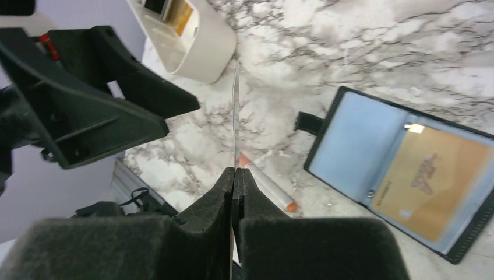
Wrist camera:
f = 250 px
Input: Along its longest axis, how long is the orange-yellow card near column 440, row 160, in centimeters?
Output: Estimated 8.6 cm.
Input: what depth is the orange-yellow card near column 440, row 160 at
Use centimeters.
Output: The camera is 20.4 cm from the orange-yellow card near column 440, row 160.
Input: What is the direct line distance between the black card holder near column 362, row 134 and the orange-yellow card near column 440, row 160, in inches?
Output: It's about 2.6 in.
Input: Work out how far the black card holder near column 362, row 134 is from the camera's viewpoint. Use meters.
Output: The camera is 0.249 m from the black card holder near column 362, row 134.
